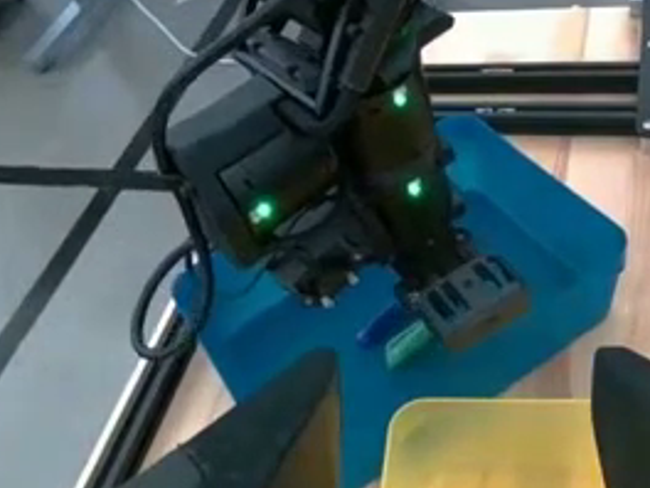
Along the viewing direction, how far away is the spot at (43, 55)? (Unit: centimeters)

Close to 275.1 centimeters.

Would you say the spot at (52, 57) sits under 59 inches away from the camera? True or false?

False.

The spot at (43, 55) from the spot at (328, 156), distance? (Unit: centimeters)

Close to 262.0 centimeters.

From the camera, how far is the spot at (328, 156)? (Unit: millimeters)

Close to 373 millimeters.

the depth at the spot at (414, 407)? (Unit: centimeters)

Around 43.6 centimeters.

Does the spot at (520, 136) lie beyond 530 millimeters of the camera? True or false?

True.

